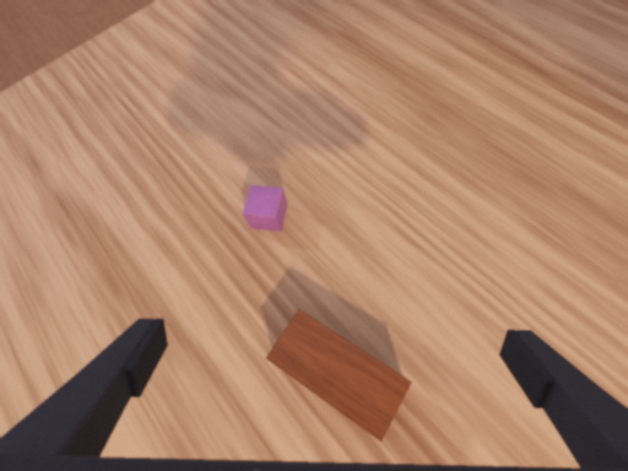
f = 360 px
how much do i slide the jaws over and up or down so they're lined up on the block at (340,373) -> right by 0.9 cm / down by 8.4 cm
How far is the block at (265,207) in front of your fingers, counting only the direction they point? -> 16.1 cm
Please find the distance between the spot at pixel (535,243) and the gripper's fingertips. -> 21.5 cm
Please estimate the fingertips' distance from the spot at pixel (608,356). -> 21.5 cm
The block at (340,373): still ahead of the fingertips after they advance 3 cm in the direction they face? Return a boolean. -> true
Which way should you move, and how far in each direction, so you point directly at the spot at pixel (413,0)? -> right by 10.2 cm / up by 14.5 cm
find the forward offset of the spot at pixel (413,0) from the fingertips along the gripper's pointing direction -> 36.6 cm
